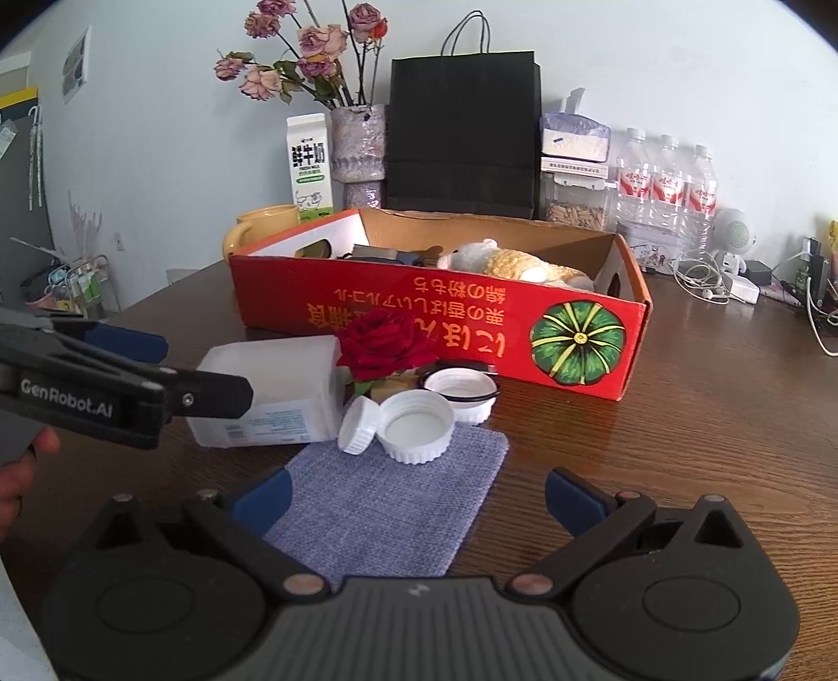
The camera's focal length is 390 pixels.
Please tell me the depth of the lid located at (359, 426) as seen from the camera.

Roughly 0.182 m.

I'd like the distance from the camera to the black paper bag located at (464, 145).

Maybe 0.542 m.

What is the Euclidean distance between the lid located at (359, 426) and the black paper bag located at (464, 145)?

It's about 0.544 m.

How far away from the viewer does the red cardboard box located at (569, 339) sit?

0.225 m or so.

